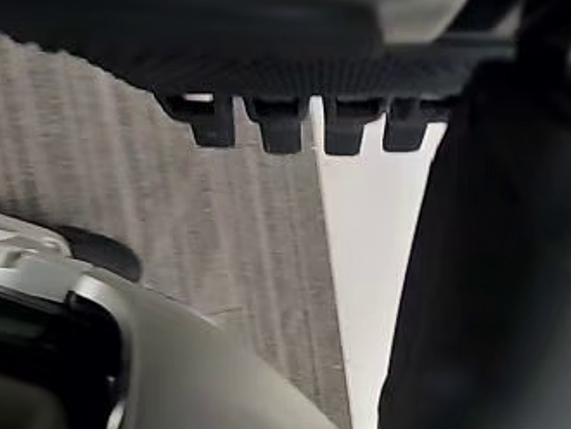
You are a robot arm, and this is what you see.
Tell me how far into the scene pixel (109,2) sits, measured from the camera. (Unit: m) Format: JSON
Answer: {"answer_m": 0.063}
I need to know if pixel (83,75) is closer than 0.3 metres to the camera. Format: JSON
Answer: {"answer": false}
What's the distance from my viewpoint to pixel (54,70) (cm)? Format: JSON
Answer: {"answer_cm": 59.9}
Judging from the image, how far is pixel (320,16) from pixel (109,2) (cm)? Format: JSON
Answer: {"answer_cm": 2.5}
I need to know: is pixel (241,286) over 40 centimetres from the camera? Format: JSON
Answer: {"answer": true}
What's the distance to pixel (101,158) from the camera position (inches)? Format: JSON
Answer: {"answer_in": 24.2}
